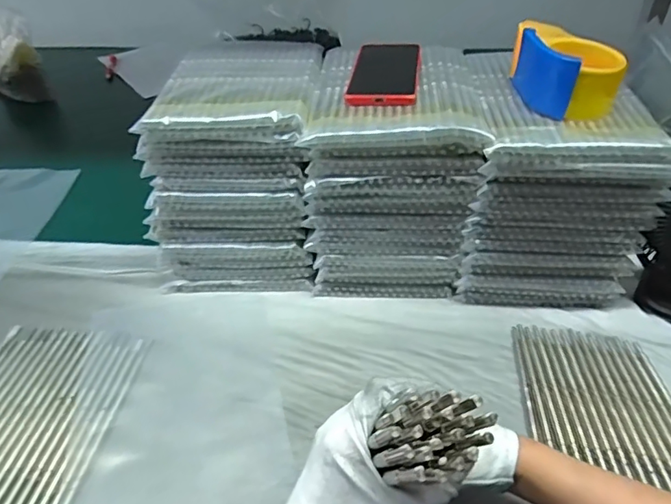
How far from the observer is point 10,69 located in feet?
3.605

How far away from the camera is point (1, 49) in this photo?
1.061 m

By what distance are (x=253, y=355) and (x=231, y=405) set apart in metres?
0.067

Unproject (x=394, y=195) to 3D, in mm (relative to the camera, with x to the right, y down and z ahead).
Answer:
(64, -61, 559)

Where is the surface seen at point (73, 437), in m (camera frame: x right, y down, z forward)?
(-0.243, 0.172, 0.483)

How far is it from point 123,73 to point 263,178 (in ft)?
2.907

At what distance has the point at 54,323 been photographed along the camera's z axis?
61.5 centimetres

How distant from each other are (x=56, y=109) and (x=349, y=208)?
0.971m

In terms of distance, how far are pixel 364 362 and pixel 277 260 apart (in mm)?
170

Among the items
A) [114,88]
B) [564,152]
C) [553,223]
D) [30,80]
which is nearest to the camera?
[564,152]

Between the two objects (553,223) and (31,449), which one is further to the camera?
(553,223)

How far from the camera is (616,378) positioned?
0.527 m

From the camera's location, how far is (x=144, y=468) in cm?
46.0

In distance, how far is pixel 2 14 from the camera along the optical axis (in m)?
1.079

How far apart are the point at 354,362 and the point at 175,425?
0.193 meters

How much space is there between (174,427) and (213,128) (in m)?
0.302

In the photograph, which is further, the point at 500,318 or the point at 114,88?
the point at 114,88

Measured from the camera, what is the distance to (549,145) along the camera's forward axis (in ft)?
1.588

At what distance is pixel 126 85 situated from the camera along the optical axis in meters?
1.248

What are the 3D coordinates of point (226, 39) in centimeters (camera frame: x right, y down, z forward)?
(-16.7, -32.8, 80.7)

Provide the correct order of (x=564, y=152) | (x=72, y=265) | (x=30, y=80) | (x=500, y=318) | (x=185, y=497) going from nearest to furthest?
(x=185, y=497)
(x=564, y=152)
(x=500, y=318)
(x=72, y=265)
(x=30, y=80)

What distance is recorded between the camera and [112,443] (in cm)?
47.8
